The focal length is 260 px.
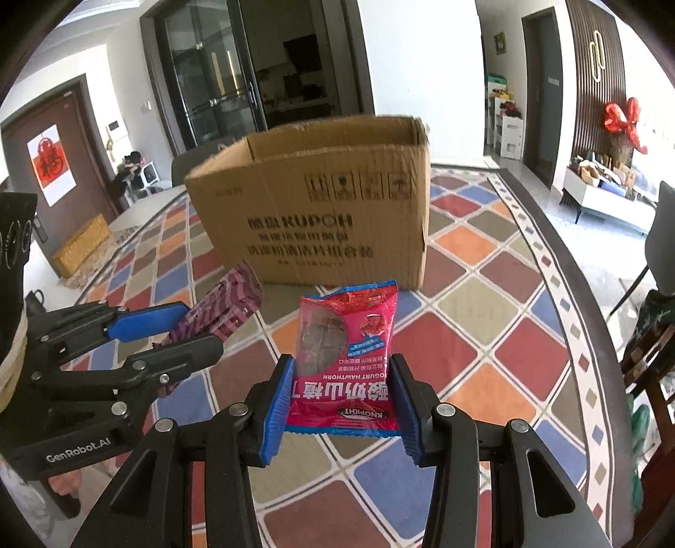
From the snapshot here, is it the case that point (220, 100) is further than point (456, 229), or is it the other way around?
point (220, 100)

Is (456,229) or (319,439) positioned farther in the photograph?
(456,229)

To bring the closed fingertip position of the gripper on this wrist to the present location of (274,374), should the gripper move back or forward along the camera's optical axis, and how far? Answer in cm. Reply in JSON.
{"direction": "back", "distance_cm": 3.3}

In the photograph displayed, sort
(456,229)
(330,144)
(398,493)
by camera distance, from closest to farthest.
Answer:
1. (398,493)
2. (330,144)
3. (456,229)

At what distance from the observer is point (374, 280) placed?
0.257m

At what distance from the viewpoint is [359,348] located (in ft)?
0.361

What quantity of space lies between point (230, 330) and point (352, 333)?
0.066 meters

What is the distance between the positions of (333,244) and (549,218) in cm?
220.7

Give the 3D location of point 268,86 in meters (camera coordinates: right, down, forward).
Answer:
(-1.021, -2.881, 2.729)

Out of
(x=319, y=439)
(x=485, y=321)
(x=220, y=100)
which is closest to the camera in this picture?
(x=319, y=439)

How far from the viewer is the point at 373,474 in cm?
14.5

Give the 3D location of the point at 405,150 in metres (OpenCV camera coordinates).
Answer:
(0.044, -0.095, 0.154)

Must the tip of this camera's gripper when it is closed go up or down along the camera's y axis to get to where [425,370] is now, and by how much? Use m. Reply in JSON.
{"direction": "down", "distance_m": 0.029}

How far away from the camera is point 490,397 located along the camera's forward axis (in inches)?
6.61

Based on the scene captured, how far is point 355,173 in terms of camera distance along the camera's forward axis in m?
0.175

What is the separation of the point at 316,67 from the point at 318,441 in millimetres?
3828

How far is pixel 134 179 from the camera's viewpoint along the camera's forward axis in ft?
4.932

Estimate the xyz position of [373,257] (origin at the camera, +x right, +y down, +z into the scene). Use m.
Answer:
(0.030, -0.030, 0.234)

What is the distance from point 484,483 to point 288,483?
138 mm

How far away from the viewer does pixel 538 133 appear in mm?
2038

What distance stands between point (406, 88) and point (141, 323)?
142.0 cm

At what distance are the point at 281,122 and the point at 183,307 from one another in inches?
143.50

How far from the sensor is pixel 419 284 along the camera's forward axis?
0.250 meters

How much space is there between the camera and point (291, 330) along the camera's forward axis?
24.7 cm

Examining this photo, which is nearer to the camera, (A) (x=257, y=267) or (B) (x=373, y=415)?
(B) (x=373, y=415)

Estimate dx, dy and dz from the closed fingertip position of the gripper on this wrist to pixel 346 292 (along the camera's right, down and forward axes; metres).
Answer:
(0.002, -0.035, 0.004)

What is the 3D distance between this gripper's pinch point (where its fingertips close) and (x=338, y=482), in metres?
0.097
